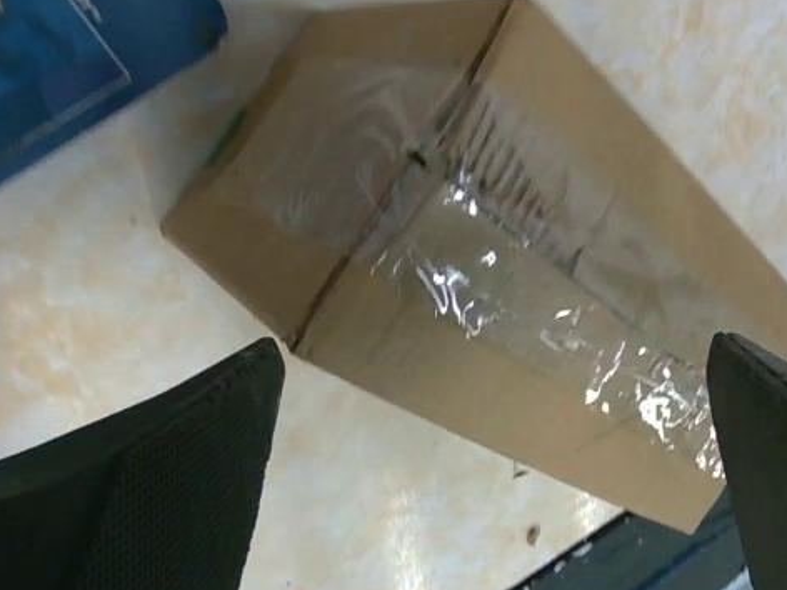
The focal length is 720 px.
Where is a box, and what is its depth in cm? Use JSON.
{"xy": [444, 212], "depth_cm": 15.6}
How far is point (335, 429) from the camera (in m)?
0.297
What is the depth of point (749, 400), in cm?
12.5
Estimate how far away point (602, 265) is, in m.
0.189
